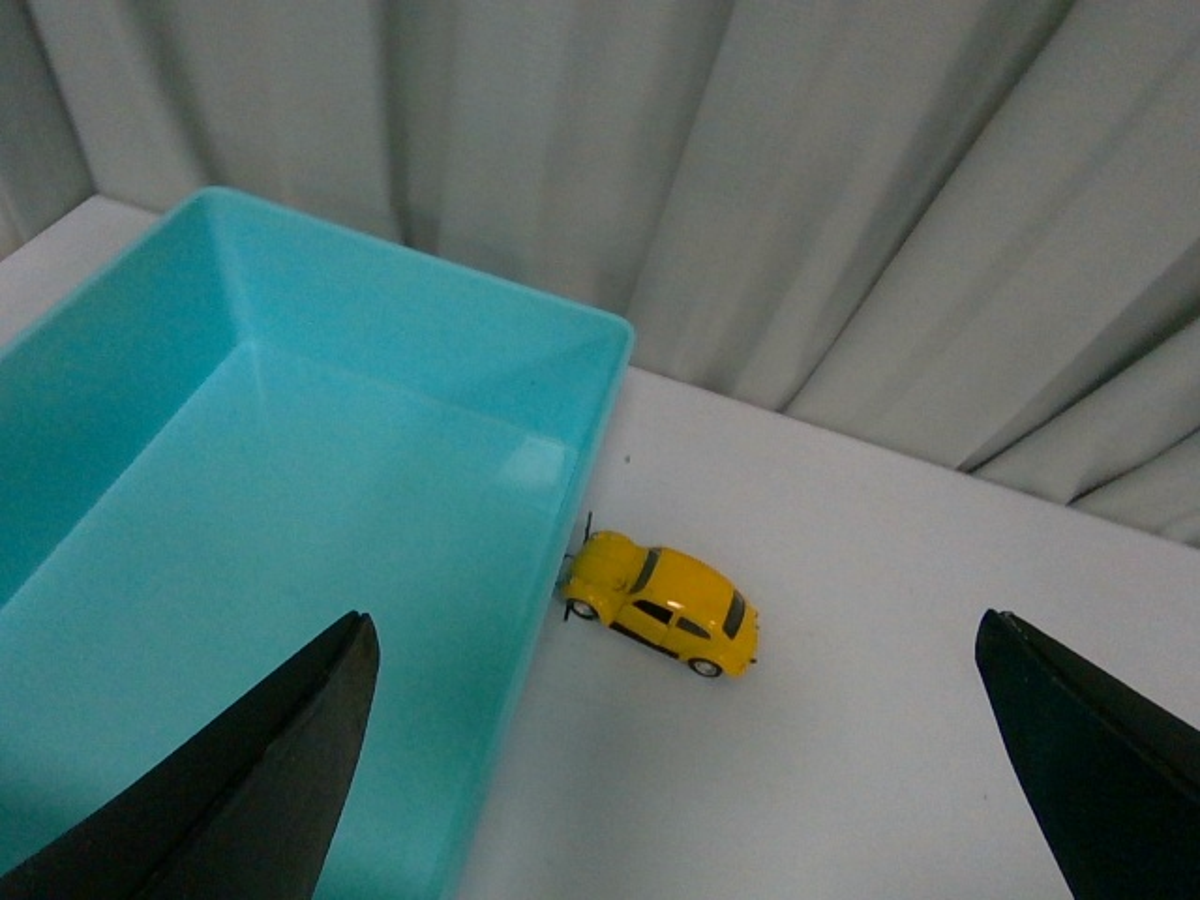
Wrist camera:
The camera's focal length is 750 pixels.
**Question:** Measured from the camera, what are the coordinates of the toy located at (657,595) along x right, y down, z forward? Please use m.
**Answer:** (0.029, 0.068, 0.378)

